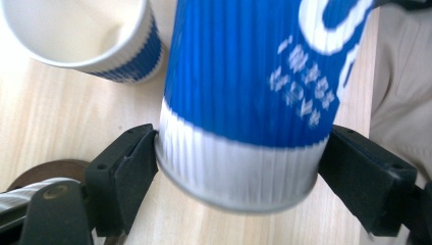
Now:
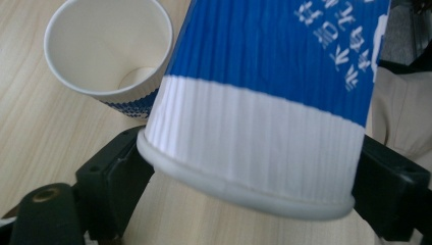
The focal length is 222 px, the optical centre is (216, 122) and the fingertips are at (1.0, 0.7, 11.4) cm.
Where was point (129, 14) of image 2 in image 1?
out of view
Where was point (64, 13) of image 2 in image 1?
out of view
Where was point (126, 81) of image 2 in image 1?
[108, 42]
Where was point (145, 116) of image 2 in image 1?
[133, 82]
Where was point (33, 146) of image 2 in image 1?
[23, 117]
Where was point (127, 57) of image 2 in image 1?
[103, 15]
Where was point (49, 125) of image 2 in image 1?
[35, 94]
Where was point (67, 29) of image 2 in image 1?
out of view
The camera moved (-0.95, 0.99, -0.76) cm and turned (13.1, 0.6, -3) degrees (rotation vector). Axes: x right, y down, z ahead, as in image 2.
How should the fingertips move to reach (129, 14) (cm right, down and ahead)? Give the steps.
In image 1: out of view, so can't triangulate
Estimated depth ≈ 16.7 cm
Right of the camera = (x - centre x) * depth / focal length = (129 - 216) * 16.7 / 222 = -6.5 cm
Down from the camera = (y - centre y) * depth / focal length = (14 - 122) * 16.7 / 222 = -8.1 cm
From the fingertips = (right, down, depth) - fingertips = (-6.5, -8.1, 16.7) - (1.0, 0.7, 11.4) = (-7.5, -8.8, 5.3) cm
Between the fingers? no
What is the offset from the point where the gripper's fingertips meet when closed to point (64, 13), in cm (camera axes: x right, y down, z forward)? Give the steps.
In image 1: out of view, so can't triangulate
Estimated depth ≈ 14.4 cm
Right of the camera ≈ -10.0 cm
Down from the camera ≈ -7.2 cm
From the fingertips = (right, down, depth) - fingertips = (-10.0, -7.2, 14.4) - (1.0, 0.7, 11.4) = (-11.0, -7.9, 3.0) cm
Between the fingers? no
